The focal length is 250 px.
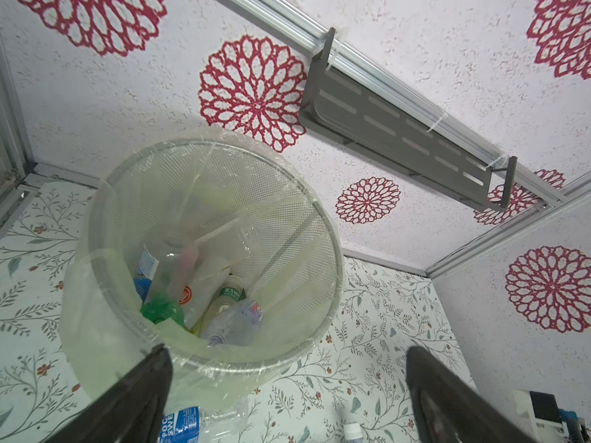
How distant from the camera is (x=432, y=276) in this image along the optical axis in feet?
2.95

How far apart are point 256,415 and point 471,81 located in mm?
649

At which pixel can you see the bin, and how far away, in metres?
(327, 246), 0.332 metres

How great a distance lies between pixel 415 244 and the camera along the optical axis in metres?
0.80

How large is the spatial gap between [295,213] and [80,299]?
257mm

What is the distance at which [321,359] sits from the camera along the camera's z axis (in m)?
0.52

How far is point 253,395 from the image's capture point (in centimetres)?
43.0

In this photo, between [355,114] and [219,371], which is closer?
[219,371]

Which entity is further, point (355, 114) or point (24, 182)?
point (24, 182)

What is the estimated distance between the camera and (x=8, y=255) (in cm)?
38.7

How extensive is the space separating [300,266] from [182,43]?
369mm

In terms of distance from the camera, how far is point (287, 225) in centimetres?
39.3

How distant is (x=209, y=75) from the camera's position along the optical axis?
0.41 m

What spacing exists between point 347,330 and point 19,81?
2.480 feet

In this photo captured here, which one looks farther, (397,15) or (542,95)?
(542,95)

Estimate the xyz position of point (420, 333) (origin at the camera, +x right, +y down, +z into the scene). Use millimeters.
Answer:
(351, 294, 696)

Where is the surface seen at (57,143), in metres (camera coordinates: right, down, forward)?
(-0.463, -0.144, 0.483)

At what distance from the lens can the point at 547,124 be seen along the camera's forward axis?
1.628 feet
